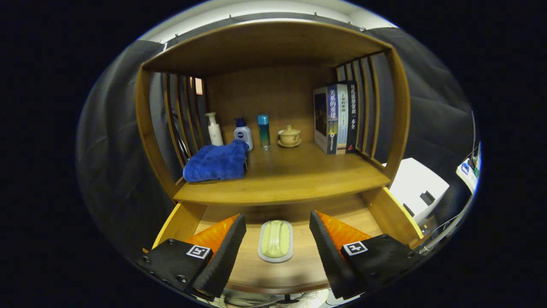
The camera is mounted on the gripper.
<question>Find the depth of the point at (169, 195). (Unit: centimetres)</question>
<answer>about 25.4 centimetres</answer>
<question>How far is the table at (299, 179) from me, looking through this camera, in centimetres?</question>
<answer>about 32.0 centimetres</answer>
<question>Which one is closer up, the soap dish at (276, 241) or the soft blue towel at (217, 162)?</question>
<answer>the soap dish</answer>
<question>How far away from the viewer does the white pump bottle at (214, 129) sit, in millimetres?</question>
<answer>about 463 millimetres</answer>
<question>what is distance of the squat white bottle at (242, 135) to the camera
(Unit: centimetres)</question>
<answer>about 48.7 centimetres</answer>
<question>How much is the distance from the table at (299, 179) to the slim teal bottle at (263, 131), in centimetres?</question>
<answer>about 25.4 centimetres</answer>
